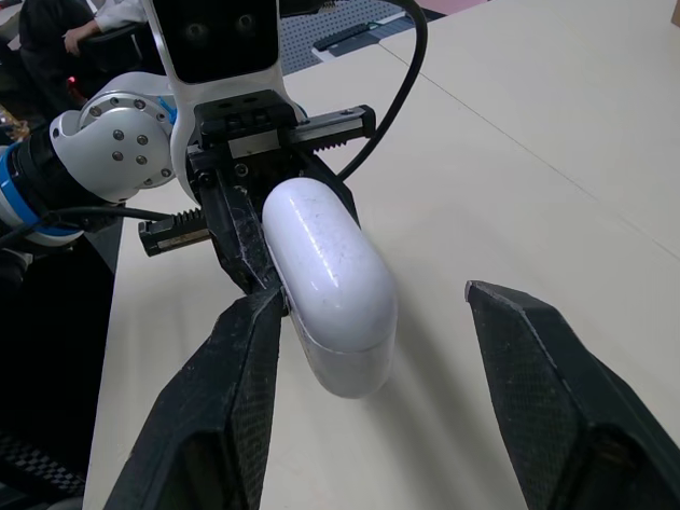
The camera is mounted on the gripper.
From this vantage point, how far off is the surface at [330, 217]? Answer in a sentence.
Answer:
The camera sees the surface at [330, 217] at a depth of 9.9 centimeters.
Kindly provide the distance between the surface at [296, 224] and the surface at [115, 421]. Answer in a sentence.
Answer:
Between the surface at [296, 224] and the surface at [115, 421], the distance is 26.4 centimeters.
camera to the surface at [296, 224] distance pls
Answer in a sentence.
Answer:
The surface at [296, 224] has a depth from the camera of 9.8 centimeters.
Is the surface at [102, 390] out past 54 centimeters from the camera?
Answer:
no
